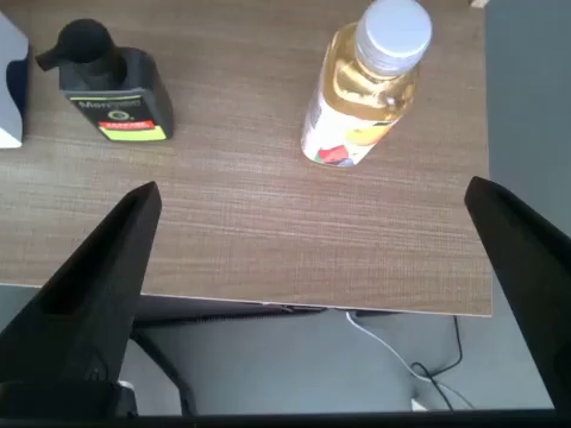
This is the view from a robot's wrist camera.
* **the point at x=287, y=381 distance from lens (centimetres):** 103.1
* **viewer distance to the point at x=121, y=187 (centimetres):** 34.8
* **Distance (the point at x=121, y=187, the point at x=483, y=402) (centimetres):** 114.5
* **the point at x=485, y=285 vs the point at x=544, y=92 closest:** point at x=485, y=285
